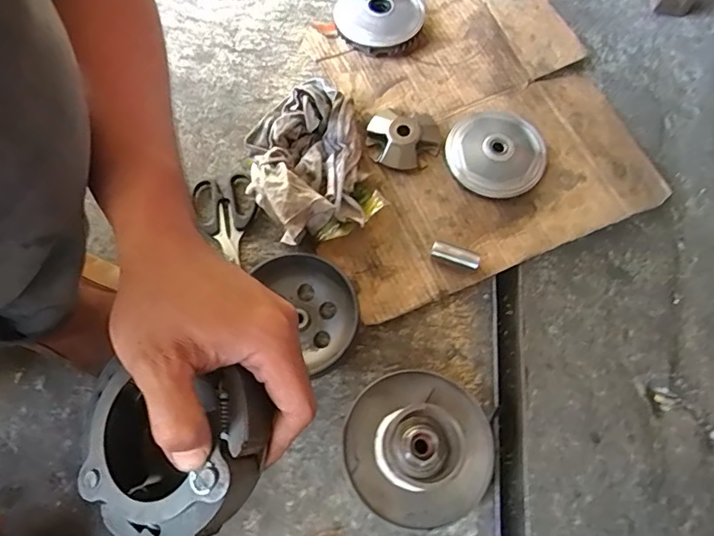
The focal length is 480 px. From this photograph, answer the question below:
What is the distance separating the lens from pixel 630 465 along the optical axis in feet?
1.56

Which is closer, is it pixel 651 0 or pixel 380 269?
pixel 380 269

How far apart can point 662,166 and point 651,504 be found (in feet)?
1.36

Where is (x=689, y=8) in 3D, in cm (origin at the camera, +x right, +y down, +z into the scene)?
(50.6, -39.5, 72.8)

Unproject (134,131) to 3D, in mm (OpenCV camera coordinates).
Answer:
(-126, -77, 272)

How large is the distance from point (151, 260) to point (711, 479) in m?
0.58

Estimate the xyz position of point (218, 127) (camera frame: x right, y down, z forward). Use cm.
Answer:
(-17.4, -17.7, 60.2)

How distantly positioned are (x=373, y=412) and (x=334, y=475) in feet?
0.24

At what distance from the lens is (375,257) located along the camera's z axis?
526mm

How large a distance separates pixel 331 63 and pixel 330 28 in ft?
0.17

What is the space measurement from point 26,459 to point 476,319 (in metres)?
0.47

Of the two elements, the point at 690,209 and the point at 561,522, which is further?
the point at 690,209

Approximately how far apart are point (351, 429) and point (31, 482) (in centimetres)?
31.2

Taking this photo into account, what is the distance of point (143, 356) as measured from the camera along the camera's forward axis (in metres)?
0.22

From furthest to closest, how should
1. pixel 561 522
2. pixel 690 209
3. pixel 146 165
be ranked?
pixel 690 209, pixel 561 522, pixel 146 165

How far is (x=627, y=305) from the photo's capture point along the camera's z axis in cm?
54.5

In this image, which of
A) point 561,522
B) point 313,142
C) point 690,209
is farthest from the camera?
point 690,209

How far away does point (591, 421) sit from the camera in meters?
0.48

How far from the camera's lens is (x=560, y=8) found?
66.9 cm

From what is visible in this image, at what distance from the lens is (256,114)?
0.60m

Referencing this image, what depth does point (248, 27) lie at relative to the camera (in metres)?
0.66

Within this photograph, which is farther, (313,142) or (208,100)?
(208,100)

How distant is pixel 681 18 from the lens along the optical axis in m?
0.72
